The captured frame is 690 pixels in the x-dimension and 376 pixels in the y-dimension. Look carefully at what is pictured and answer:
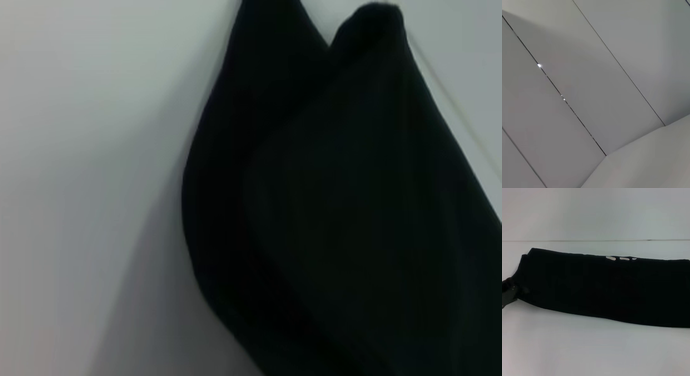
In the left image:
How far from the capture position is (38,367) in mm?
164

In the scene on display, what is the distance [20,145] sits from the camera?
168 mm

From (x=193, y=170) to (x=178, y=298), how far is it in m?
0.037

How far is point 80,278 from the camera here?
0.177 metres

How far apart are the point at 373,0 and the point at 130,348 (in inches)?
8.70

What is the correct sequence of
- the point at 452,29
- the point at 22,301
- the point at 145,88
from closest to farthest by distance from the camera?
1. the point at 22,301
2. the point at 145,88
3. the point at 452,29

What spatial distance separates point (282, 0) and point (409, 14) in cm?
12.8

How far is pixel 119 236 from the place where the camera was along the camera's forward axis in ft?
0.620

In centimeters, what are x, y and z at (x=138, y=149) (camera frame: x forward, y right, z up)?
(20.0, -3.0, 1.0)

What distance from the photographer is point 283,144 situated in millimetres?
247

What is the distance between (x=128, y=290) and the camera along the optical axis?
188 millimetres

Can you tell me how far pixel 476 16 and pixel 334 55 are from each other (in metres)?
0.206

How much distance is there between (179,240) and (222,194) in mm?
22

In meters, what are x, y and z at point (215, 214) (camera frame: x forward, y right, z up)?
(0.220, -0.010, -0.008)

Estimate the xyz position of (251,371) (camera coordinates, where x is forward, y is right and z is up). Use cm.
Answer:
(22.2, 0.0, -5.3)

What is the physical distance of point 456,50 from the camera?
425 mm

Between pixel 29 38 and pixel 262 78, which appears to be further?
pixel 262 78

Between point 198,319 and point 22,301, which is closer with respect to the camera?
point 22,301

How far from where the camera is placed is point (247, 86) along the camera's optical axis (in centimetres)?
24.4

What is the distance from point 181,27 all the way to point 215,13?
0.021 metres

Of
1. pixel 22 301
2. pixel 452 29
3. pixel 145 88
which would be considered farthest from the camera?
pixel 452 29

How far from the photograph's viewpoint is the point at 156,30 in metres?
0.217
